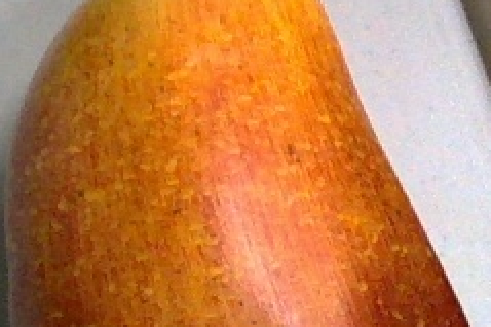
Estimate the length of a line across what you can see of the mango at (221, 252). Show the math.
Actual span ≈ 5.5 cm
Endpoints: (11, 262), (428, 243)
Apparent span = sqrt((428 - 11)^2 + (262 - 243)^2) = 417 px
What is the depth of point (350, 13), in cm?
16.6
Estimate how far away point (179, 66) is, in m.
0.110
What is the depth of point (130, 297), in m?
0.097
